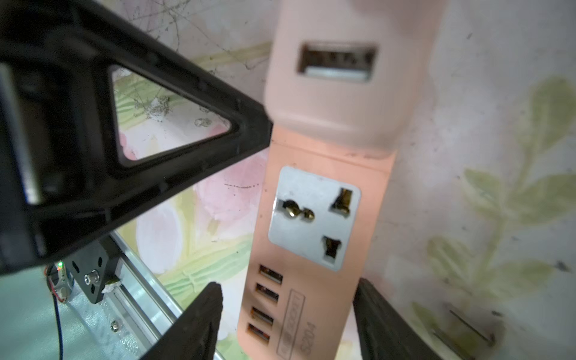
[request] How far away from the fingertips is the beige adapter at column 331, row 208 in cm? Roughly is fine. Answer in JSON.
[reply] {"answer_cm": 4}
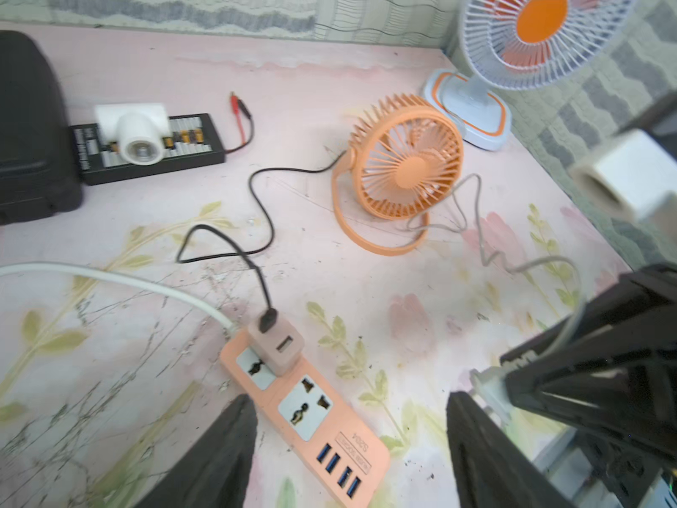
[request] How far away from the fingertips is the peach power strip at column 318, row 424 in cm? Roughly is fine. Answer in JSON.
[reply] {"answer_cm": 16}
